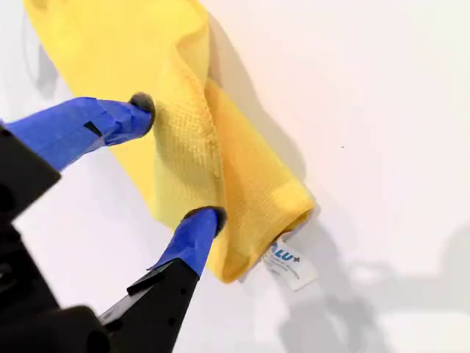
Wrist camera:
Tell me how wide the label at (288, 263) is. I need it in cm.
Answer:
About 2.9 centimeters.
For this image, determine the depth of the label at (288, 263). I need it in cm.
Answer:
About 19.0 centimeters.
